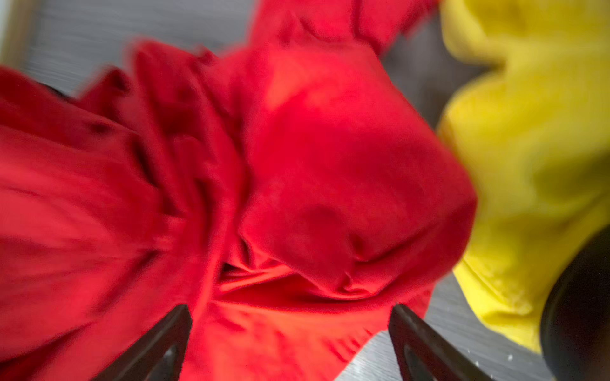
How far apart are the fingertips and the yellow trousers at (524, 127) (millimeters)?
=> approx. 150 millimetres
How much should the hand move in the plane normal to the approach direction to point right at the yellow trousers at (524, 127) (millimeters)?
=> right 123 millimetres, up 65 millimetres
